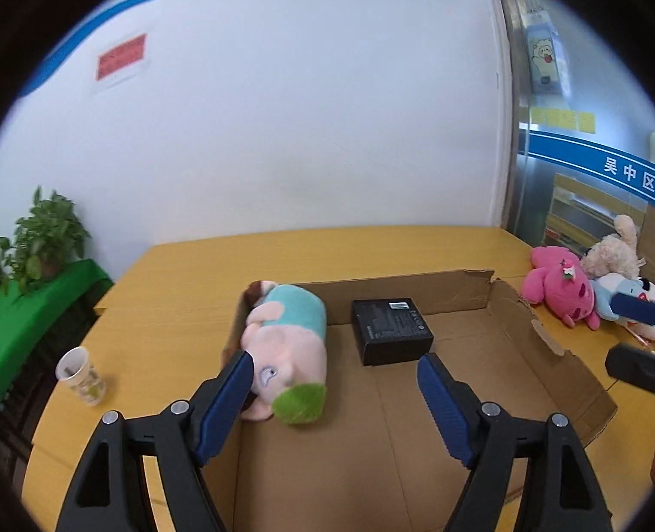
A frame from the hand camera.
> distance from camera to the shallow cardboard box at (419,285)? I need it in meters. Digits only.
0.406
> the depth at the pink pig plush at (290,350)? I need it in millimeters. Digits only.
247
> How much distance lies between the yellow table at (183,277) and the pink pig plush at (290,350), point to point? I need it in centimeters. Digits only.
45.7
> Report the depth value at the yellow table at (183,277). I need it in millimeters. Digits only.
574
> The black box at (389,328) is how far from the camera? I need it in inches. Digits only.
13.2
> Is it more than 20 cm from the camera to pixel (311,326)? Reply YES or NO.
YES
